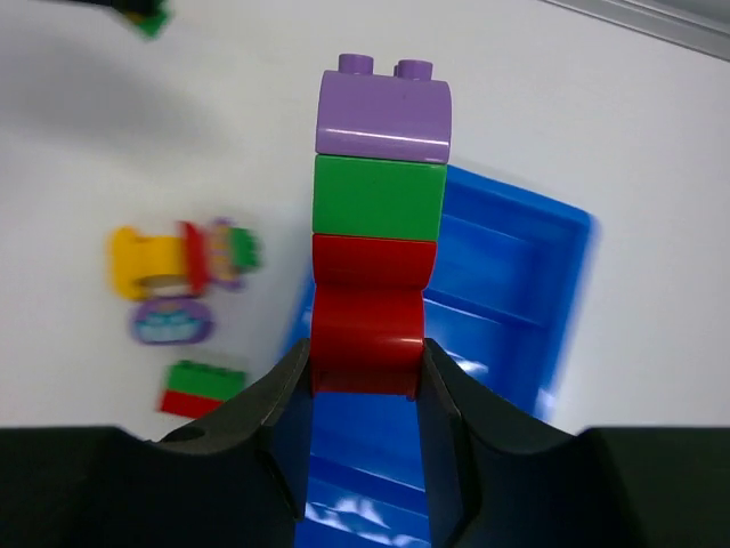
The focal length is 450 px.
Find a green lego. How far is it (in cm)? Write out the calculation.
Pixel: (376, 199)
Endpoints: (313, 193), (442, 204)
Apparent span = sqrt((442 - 313)^2 + (204 - 193)^2) = 129 px
True span: about 3.2 cm
Depth = focal length * true span / apparent span = 450 * 3.2 / 129 = 11.2 cm
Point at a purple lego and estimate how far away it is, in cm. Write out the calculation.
Pixel: (394, 117)
Endpoints: (320, 102), (450, 113)
Apparent span = sqrt((450 - 320)^2 + (113 - 102)^2) = 130 px
True span: about 3.1 cm
Depth = focal length * true span / apparent span = 450 * 3.1 / 130 = 10.7 cm
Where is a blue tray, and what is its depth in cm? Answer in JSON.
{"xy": [513, 244], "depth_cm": 42.1}
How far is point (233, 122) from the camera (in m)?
0.431
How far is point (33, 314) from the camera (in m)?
0.399
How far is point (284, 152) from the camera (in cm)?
42.9
